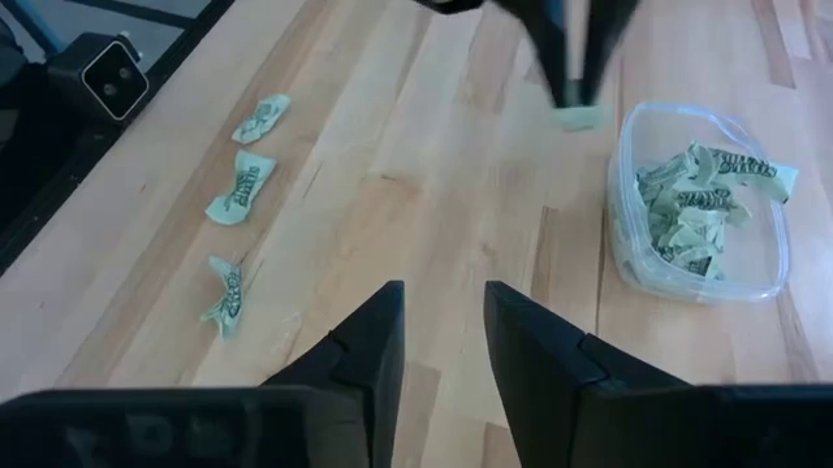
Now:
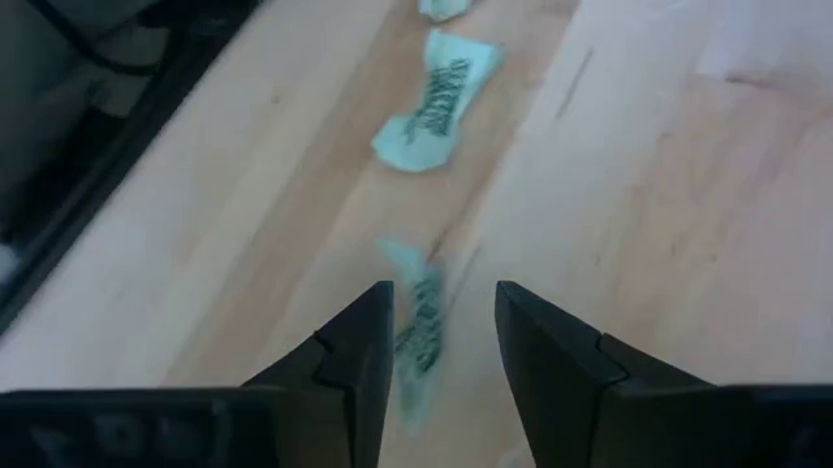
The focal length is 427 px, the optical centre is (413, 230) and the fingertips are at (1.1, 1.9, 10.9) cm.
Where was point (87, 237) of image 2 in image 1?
[4, 281]
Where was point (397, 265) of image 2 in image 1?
[217, 269]
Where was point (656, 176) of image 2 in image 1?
[344, 224]
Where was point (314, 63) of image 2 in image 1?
[168, 165]
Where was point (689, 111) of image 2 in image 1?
[362, 192]
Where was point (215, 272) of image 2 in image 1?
[110, 287]
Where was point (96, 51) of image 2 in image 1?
out of view
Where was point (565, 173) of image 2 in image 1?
[305, 224]
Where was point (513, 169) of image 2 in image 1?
[280, 222]
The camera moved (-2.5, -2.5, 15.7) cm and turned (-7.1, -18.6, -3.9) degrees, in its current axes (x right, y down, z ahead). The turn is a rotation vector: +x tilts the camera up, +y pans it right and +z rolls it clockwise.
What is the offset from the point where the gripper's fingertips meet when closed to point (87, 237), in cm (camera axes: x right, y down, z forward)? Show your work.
In image 1: (4, 281)
Lens distortion: small
Without the rotation = (4, 281) rotated by (7.1, 18.6, 3.9) degrees = (213, 204)
Parallax in x = 213 − 87 = 126 px
Pixels from centre = 213 − 413 = -200 px
Depth = (focal length × move right − pixels from centre × move ahead) / parallax = (427 × (-2.5) − (-200) × 15.7) / 126 = (-1067.5 − (-3140)) / 126 = 2072.5 / 126 = 16.4 cm
Right of the camera ≈ -12.7 cm
Down from the camera ≈ 0.2 cm
Offset = (right, down, depth) − fingertips = (-12.7, 0.2, 16.4) − (1.1, 1.9, 10.9) = (-13.8, -1.7, 5.5) cm
Between the fingers? no
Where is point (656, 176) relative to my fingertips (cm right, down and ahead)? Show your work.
In image 1: (344, 224)
Lens distortion: small
Without the rotation = (344, 224) rotated by (7.1, 18.6, 3.9) degrees = (486, 170)
Parallax in x = 486 − 656 = -170 px
Pixels from centre = 486 − 413 = 73 px
Depth = (focal length × move right − pixels from centre × move ahead) / parallax = (427 × (-2.5) − 73 × 15.7) / (-170) = (-1067.5 − 1146.1) / (-170) = -2213.6 / (-170) = 13.0 cm
Right of the camera = (x − centre x) × depth / focal length = (656 − 413) × 13.0 / 427 = 7.4 cm
Down from the camera = (y − centre y) × depth / focal length = (176 − 230) × 13.0 / 427 = -1.6 cm
Offset = (right, down, depth) − fingertips = (7.4, -1.6, 13.0) − (1.1, 1.9, 10.9) = (6.3, -3.5, 2.1) cm
Between the fingers? no
